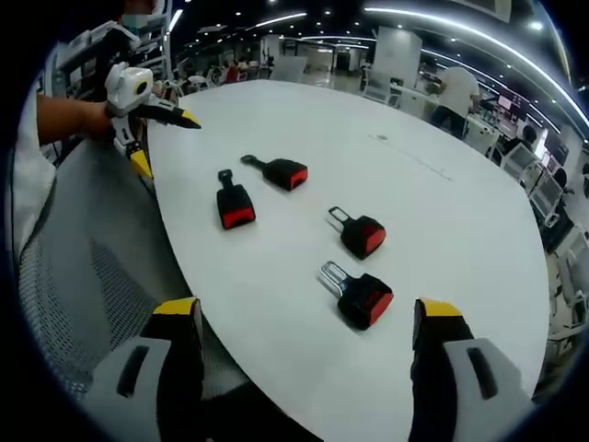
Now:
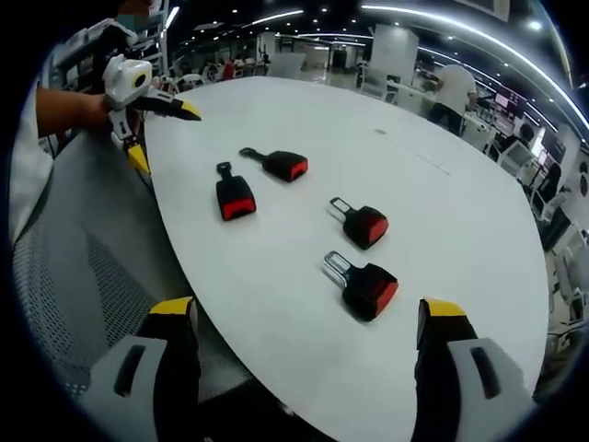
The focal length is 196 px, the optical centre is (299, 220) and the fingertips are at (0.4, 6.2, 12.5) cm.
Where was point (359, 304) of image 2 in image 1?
[354, 313]
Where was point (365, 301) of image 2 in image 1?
[360, 311]
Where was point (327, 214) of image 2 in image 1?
[325, 223]
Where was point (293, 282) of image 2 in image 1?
[290, 291]
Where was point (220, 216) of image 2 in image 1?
[220, 225]
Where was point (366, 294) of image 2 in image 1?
[361, 304]
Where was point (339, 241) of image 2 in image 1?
[336, 251]
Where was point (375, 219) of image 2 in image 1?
[373, 229]
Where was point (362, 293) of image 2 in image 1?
[357, 303]
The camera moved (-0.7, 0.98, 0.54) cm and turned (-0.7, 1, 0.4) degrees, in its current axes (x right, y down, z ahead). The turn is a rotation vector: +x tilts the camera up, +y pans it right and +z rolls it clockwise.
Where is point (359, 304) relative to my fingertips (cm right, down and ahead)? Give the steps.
Same point in image 1: (354, 313)
Lens distortion: too large to triangulate
Estimated depth ≈ 19.0 cm
Right of the camera ≈ 6.4 cm
Down from the camera ≈ 8.9 cm
From the fingertips = (right, down, depth) - fingertips = (6.4, 8.9, 19.0) - (0.4, 6.2, 12.5) = (6.0, 2.7, 6.5) cm
Would closing now pinch that exact spot? no
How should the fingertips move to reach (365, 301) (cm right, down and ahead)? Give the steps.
Same point in image 1: (360, 311)
Lens distortion: too large to triangulate
Estimated depth ≈ 18.7 cm
Right of the camera ≈ 7.0 cm
Down from the camera ≈ 8.6 cm
From the fingertips = (right, down, depth) - fingertips = (7.0, 8.6, 18.7) - (0.4, 6.2, 12.5) = (6.6, 2.4, 6.2) cm
Would closing now pinch that exact spot? no
